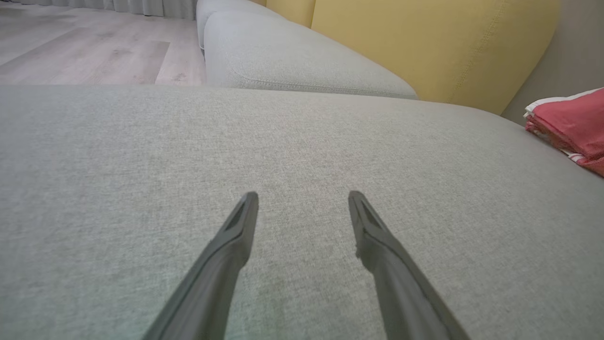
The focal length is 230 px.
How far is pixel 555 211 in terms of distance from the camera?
0.681 feet

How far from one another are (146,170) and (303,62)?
51.7 cm

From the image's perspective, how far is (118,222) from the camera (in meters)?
0.115

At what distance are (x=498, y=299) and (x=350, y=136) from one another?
0.539ft

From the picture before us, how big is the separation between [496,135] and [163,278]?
17.78 inches

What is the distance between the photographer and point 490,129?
0.369m

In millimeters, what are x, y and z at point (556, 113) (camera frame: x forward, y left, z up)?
(373, -438, 115)

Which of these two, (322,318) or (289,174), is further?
(289,174)

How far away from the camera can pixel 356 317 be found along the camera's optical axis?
105mm

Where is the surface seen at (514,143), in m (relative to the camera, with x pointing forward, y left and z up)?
(0.334, -0.319, 0.055)

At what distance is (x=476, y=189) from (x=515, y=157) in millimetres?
151

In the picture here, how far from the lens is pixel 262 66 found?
513 mm

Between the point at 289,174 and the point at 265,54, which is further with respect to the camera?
the point at 265,54

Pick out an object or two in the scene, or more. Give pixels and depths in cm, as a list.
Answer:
- pale wood floor (80, 47): 137.9 cm

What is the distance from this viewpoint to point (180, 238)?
115 millimetres

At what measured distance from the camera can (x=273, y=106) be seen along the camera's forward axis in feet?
0.859

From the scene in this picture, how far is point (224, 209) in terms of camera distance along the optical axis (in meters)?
0.133

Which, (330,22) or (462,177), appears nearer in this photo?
(462,177)
